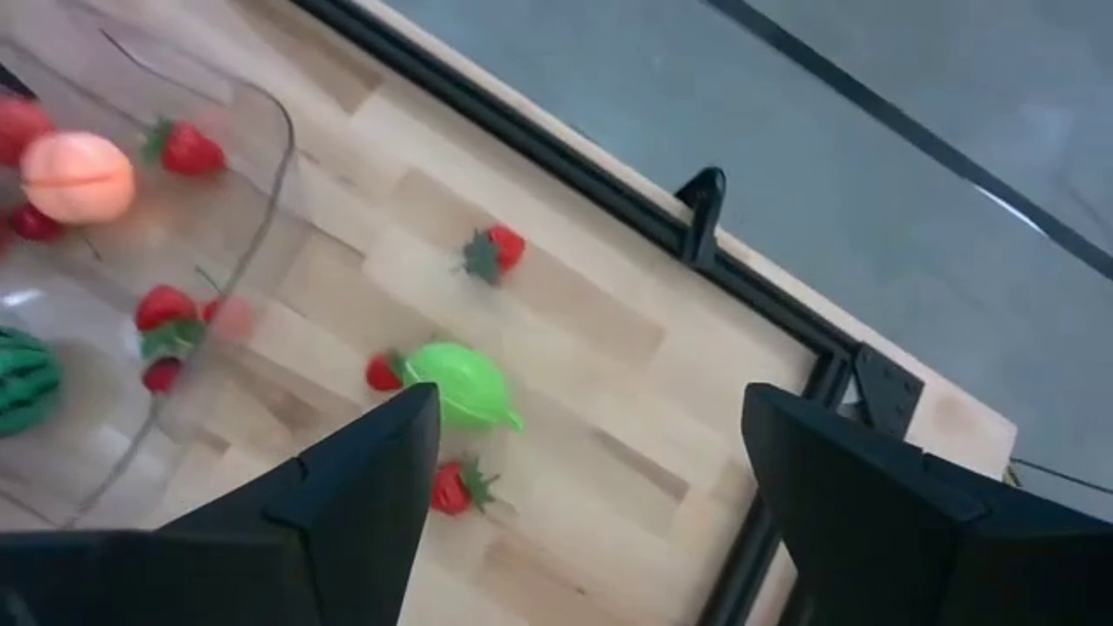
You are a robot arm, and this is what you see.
Q1. Using screen coordinates where y increases downward, is the dy needed to move a cursor from the toy strawberry at <496, 246> to the green watermelon negative or positive?
A. negative
B. positive
A1. B

Q2. Which side should I shove the green watermelon from, right or left, so it slides out of the frame across the more distant side edge?
A. left
B. right
A2. A

Q3. If a pan meant to centre the pale orange ball went the right way but far too far, which edge of the view would the pale orange ball drift toward, left or right?
A. left
B. right
A3. B

Q4. Is this statement true or false: the green watermelon is not to the right of the toy strawberry at <496, 246>?
A. true
B. false
A4. A

Q5. Using pixel coordinates with the origin at the top-left corner, does the toy strawberry at <496, 246> have a smaller x value than the pale orange ball?
A. yes
B. no
A5. B

